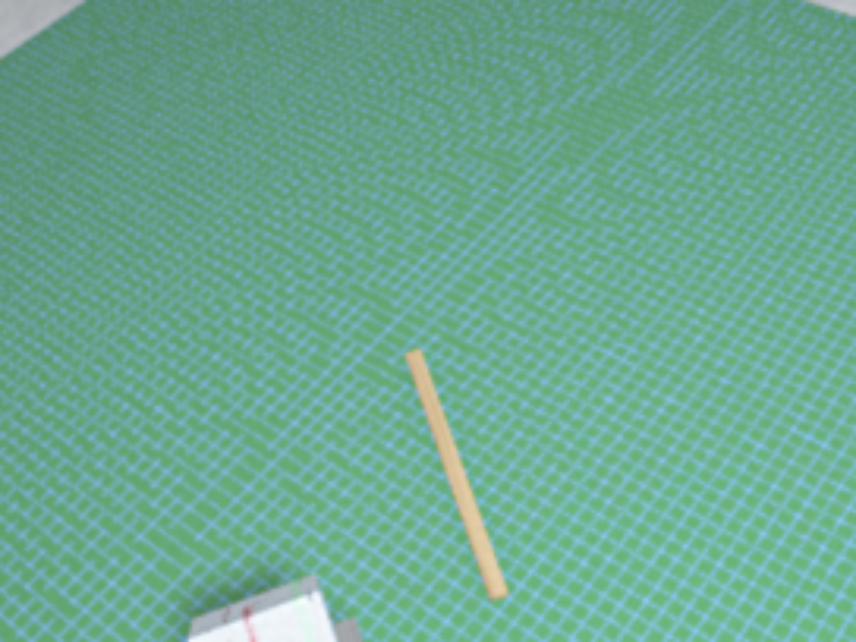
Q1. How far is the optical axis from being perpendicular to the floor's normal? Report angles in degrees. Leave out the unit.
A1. 48

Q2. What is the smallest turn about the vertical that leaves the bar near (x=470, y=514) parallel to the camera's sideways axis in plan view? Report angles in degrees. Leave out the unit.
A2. 75

